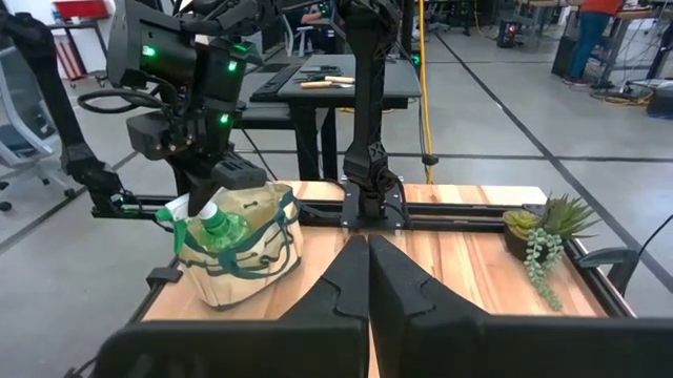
From this vantage point, how far off is the translucent green bottle at 216,227? (Unit: m)
Answer:
0.48 meters.
Quick one: depth of the gardening bag at 241,264? (Unit: m)
Answer:
0.48 meters.
Guess how far the spot at 451,70 is from the lens. (Unit: m)
Answer:
5.28 meters.
How far apart, point to point, are the translucent green bottle at 216,227 and the spot at 487,182? (Unit: m)
Answer:
2.44 meters.
What's the camera depth reading for the spot at 101,194? (Unit: m)
Answer:
0.76 meters.
